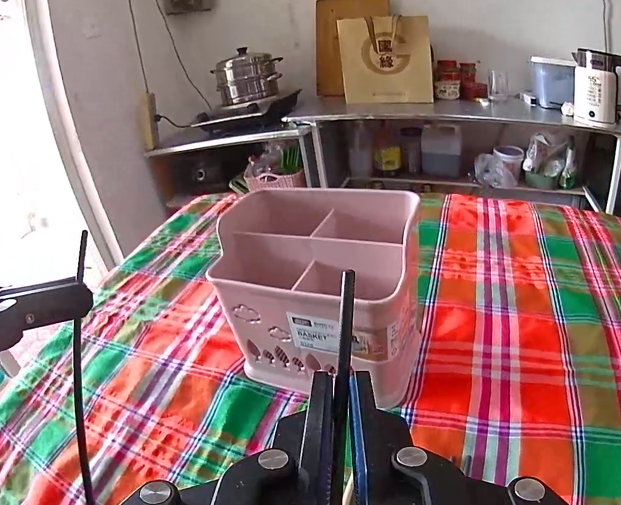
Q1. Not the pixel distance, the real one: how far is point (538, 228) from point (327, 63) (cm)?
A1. 126.6 cm

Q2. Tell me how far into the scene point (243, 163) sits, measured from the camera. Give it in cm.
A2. 149.4 cm

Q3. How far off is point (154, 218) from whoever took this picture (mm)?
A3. 1551 mm

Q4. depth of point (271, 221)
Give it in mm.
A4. 336 mm

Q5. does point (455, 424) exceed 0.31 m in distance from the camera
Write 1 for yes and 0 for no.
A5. 0

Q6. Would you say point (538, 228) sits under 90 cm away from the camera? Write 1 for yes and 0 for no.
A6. 1

